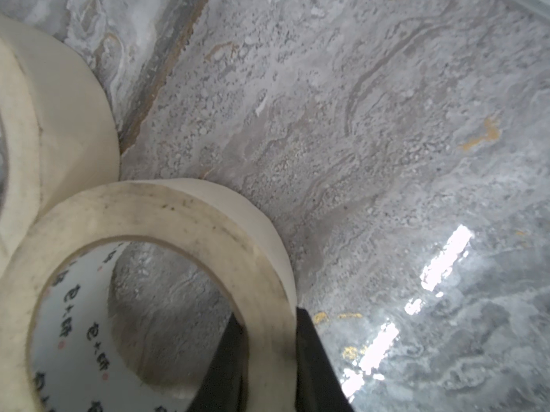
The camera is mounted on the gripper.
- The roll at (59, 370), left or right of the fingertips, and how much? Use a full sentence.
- I need to move sideways to line up with the roll at (59, 370), and the move is 8 cm left.
